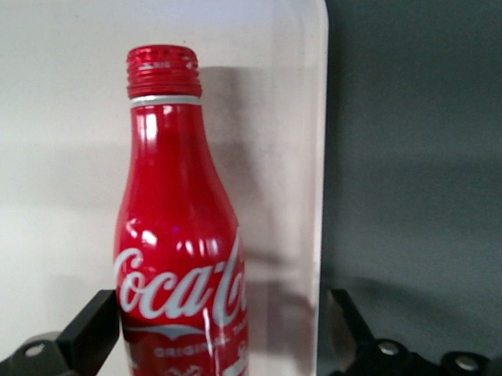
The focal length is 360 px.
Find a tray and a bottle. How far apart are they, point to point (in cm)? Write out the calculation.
Tray: pixel (39, 35), depth ≈ 17.9 cm
Bottle: pixel (178, 251), depth ≈ 12.4 cm
Offset across the image ≈ 12.7 cm
Depth offset = 17.9 - 12.4 = 5.5 cm
Total distance = √(offset across the image² + depth offset²) = √(12.7² + 5.5²) = 13.8 cm
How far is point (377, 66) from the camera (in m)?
0.154
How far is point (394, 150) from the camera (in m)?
0.156
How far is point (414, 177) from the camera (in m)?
0.155
